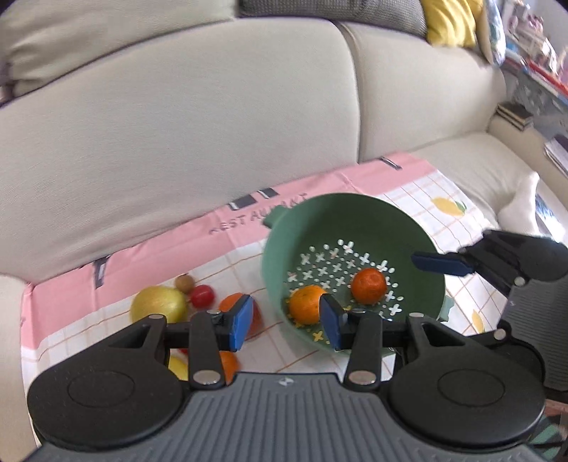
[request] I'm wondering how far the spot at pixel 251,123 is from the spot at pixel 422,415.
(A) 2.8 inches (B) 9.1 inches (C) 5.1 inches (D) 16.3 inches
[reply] D
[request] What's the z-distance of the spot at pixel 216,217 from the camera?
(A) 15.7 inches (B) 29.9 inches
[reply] A
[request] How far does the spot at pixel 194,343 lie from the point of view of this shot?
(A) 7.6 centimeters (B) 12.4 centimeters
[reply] A
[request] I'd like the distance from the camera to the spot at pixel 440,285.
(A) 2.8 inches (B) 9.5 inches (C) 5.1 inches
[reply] B
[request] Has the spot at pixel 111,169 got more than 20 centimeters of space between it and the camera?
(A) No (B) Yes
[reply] B
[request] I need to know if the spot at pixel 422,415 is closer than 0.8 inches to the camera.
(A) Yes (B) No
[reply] B
